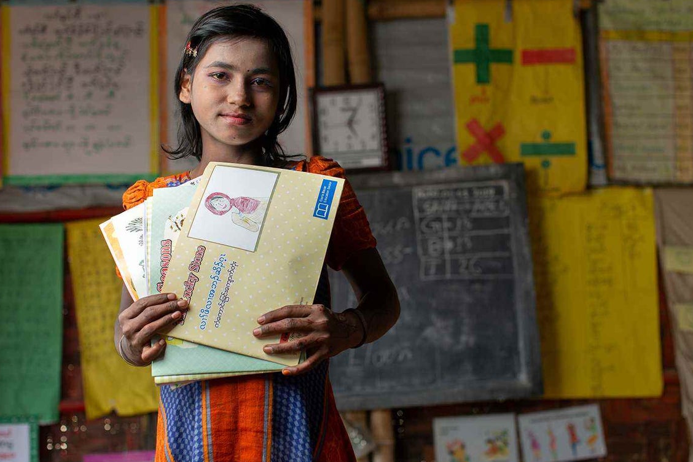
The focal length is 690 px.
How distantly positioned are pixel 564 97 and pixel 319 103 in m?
0.88

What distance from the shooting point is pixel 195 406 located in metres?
0.80

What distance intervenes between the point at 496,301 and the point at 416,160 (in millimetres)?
572

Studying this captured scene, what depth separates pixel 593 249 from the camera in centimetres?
249

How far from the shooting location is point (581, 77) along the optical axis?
8.16 feet

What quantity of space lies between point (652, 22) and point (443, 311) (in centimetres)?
130

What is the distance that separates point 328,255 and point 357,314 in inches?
4.3

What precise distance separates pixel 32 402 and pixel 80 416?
17 centimetres

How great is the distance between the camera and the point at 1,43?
96.9 inches

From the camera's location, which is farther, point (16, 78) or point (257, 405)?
point (16, 78)

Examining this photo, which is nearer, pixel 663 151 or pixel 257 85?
pixel 257 85

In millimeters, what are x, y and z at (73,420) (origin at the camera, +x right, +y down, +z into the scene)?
(-977, 678, 2492)

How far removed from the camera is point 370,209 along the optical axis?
240 centimetres

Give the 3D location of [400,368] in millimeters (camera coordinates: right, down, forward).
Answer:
(184, 469, 2367)

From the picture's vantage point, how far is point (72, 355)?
2.51 m

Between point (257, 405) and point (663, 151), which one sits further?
point (663, 151)

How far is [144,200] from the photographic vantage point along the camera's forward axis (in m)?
0.89

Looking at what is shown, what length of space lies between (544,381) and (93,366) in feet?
5.27

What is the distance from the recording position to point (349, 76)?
2.51 metres

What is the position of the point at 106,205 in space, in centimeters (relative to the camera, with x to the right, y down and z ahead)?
(-85, -9, 247)

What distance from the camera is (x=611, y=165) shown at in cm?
249
